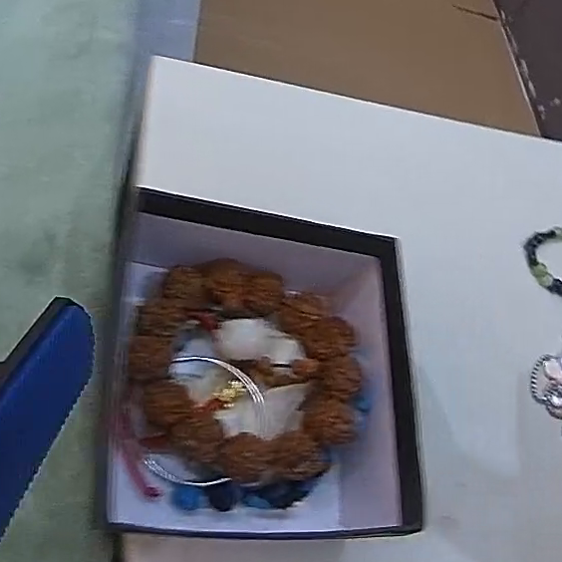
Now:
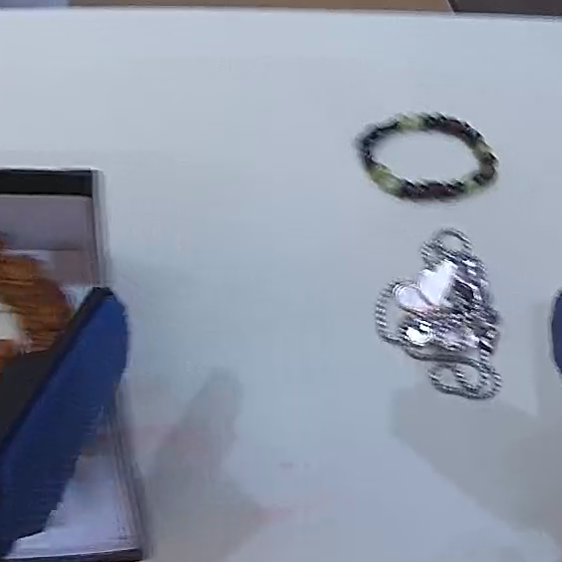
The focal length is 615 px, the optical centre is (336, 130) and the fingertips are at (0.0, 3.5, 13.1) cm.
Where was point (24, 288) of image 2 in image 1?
[313, 322]
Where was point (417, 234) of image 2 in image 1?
[561, 322]
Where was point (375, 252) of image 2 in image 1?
[532, 331]
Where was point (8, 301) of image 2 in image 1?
[290, 331]
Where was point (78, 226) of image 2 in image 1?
[346, 278]
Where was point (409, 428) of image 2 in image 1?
[547, 470]
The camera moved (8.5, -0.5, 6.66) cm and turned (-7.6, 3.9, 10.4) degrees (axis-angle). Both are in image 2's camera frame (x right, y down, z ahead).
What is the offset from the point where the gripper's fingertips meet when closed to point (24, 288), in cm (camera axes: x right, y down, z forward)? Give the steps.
Same point in image 1: (313, 322)
Lens distortion: too large to triangulate
Depth ≈ 17.1 cm
Right of the camera ≈ -9.8 cm
Down from the camera ≈ 5.0 cm
Offset = (right, down, depth) − fingertips = (-9.8, 5.0, 17.1) − (0.0, 3.5, 13.1) = (-9.8, 1.5, 4.0) cm
Between the fingers? no
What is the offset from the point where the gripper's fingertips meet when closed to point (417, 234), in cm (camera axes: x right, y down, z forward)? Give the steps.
Same point in image 1: (561, 322)
Lens distortion: too large to triangulate
Depth ≈ 28.2 cm
Right of the camera ≈ 3.8 cm
Down from the camera ≈ 4.9 cm
Offset = (right, down, depth) − fingertips = (3.8, 4.9, 28.2) − (0.0, 3.5, 13.1) = (3.8, 1.4, 15.1) cm
Between the fingers? no
